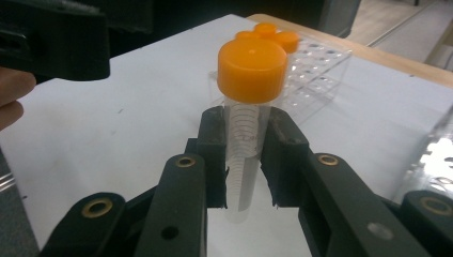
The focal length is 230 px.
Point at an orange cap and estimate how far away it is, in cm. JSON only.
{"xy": [252, 57], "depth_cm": 6.0}
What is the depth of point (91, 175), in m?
0.244
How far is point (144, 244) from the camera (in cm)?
4.6
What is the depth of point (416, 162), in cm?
23.9
